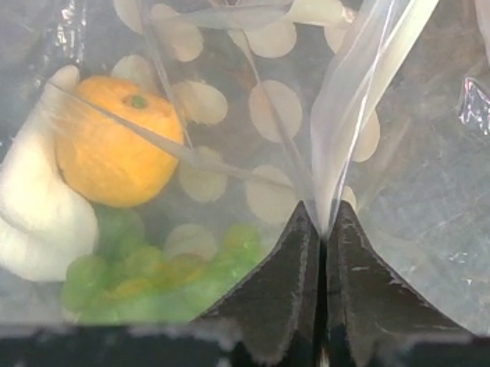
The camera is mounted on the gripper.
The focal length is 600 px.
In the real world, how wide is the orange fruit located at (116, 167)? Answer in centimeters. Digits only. 6.2
